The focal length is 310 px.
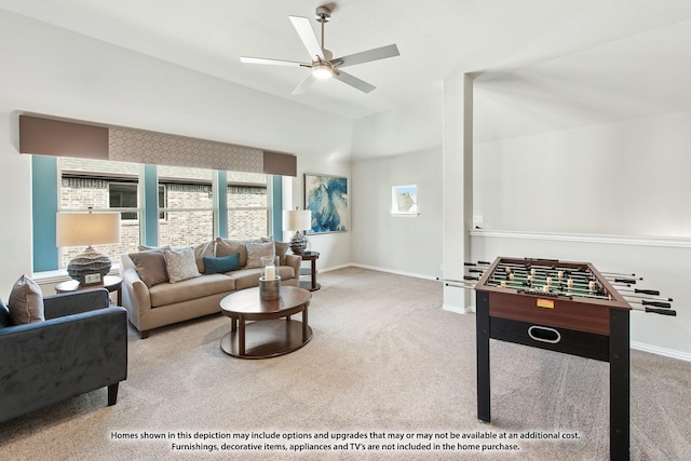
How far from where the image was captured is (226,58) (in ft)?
10.4

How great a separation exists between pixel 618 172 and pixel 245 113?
16.4 ft

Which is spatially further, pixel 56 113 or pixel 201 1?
pixel 56 113

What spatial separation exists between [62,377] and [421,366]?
7.84 ft

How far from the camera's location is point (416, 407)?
202 centimetres

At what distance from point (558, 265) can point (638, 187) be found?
2.55m

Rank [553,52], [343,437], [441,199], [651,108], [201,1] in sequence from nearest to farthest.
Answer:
[343,437], [201,1], [553,52], [651,108], [441,199]

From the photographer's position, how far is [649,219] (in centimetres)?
390

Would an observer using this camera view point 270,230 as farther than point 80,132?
Yes

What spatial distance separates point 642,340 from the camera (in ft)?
9.18

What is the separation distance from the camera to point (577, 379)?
7.56ft

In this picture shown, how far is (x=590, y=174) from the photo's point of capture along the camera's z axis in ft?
14.1

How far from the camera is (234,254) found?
14.3 feet

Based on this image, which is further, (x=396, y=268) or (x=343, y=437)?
(x=396, y=268)

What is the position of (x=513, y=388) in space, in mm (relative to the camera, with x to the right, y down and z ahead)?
(1189, 1116, 2219)

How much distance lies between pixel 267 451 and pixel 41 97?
12.4ft

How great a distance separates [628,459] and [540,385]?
0.71 m

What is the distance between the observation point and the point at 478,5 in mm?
2346

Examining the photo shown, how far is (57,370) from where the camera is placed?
1813mm

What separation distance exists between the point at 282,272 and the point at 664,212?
4879 mm

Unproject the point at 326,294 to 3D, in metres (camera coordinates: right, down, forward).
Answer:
(-0.28, 0.95, 4.68)

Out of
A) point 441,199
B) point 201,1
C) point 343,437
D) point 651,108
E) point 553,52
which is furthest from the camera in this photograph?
point 441,199

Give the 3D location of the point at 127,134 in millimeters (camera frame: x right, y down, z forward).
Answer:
(-2618, -1156, 3771)
